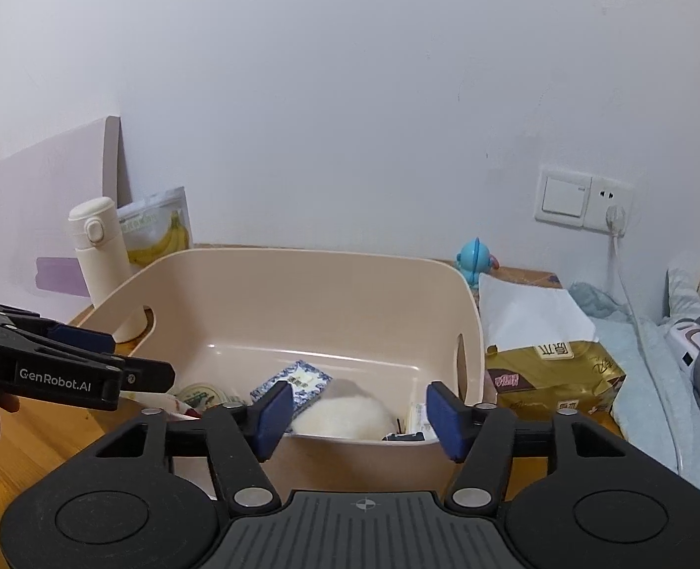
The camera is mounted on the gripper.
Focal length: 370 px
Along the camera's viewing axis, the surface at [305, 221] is 631 mm out.
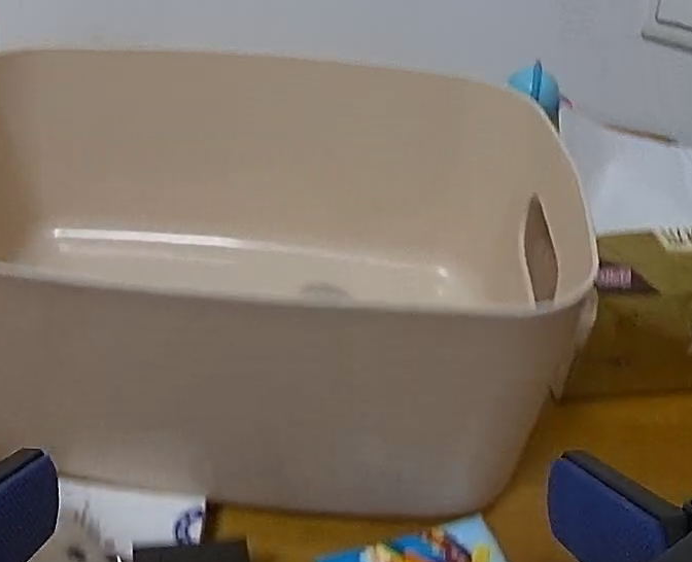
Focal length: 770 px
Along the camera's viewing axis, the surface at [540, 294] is 330 mm out.
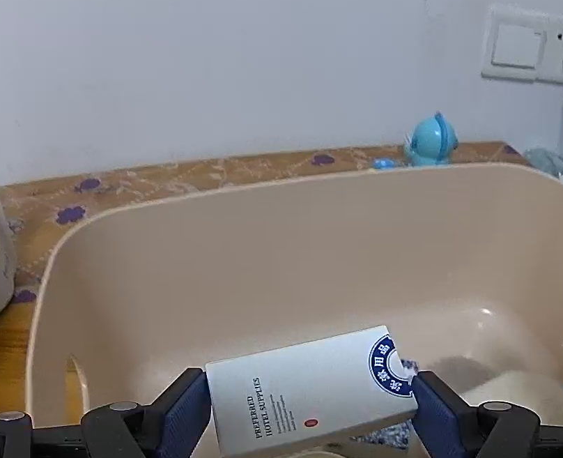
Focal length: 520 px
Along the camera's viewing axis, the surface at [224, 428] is 134 mm out.
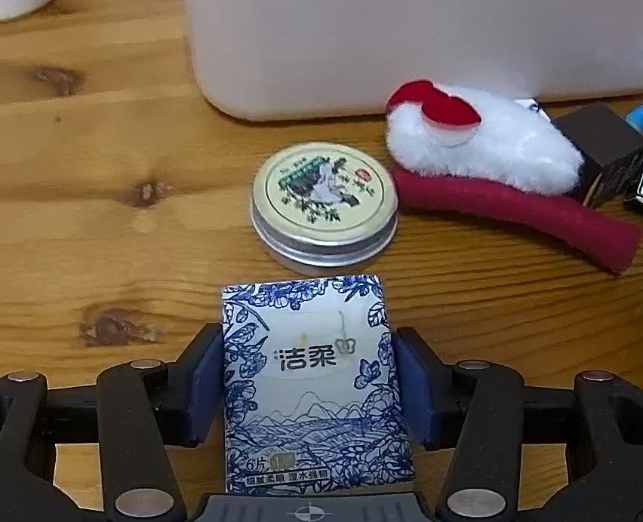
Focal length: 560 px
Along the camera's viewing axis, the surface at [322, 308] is 146 mm out.
